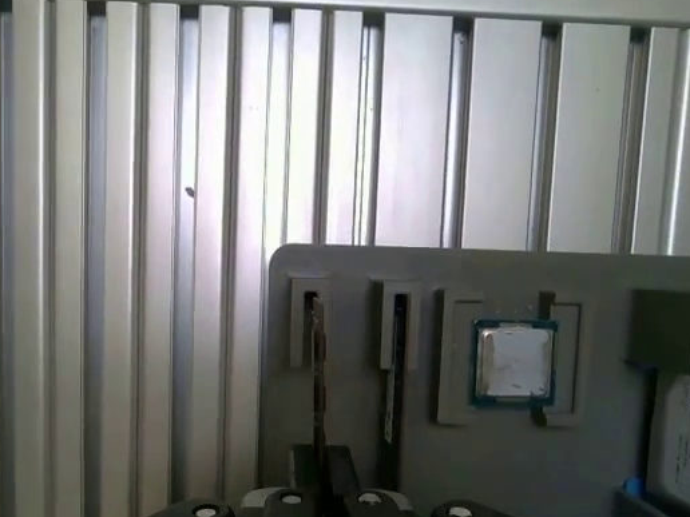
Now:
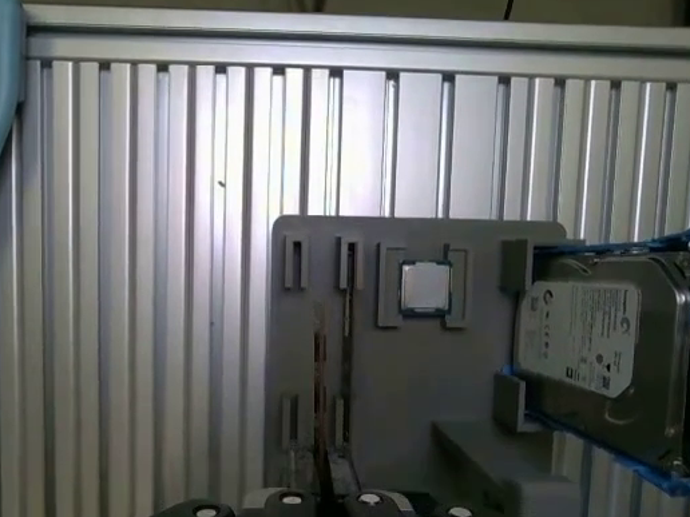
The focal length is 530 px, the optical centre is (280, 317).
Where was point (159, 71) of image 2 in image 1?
[92, 11]
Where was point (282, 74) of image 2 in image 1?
[288, 17]
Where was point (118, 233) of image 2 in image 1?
[24, 266]
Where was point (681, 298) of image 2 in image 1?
out of view
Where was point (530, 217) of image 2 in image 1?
[672, 248]
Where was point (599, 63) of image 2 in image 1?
out of view
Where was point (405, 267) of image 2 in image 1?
[483, 332]
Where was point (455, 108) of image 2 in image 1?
[560, 75]
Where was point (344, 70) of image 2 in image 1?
[386, 13]
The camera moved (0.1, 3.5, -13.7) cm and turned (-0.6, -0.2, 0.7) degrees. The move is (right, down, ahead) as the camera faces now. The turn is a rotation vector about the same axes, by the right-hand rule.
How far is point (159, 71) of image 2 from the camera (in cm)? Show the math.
Same point in image 1: (92, 11)
Lens distortion: small
Corrected for the turn = (92, 11) rotated by (0.6, 0.2, -0.7) degrees = (89, 6)
Parallax in x = 89 − 159 = -70 px
Pixels from centre = 89 − 280 = -191 px
Depth = (focal length × move right − pixels from centre × move ahead) / parallax = (530 × 0.1 − (-191) × (-13.7)) / (-70) = (53 − 2616.7) / (-70) = -2563.7 / (-70) = 36.6 cm
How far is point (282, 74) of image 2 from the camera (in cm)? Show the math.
Same point in image 1: (288, 17)
Lens distortion: small
Corrected for the turn = (288, 17) rotated by (0.6, 0.2, -0.7) degrees = (286, 10)
Parallax in y = 10 − 74 = -64 px
Pixels from centre = 10 − 317 = -307 px
Depth = (focal length × move down − pixels from centre × move ahead) / parallax = (530 × 3.5 − (-307) × (-13.7)) / (-64) = (1855 − 4205.9) / (-64) = -2350.9 / (-64) = 36.7 cm
